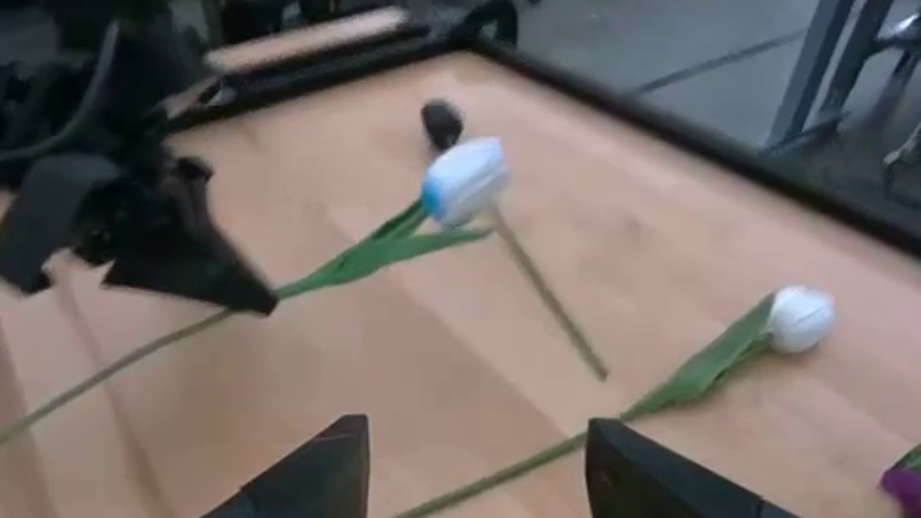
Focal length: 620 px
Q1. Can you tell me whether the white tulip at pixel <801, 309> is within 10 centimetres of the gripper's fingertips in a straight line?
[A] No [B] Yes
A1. A

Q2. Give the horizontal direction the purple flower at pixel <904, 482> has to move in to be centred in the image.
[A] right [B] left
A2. B

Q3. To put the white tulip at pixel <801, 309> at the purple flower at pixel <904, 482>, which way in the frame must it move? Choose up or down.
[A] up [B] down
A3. B

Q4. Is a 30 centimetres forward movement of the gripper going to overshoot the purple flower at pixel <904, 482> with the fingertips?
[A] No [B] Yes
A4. B

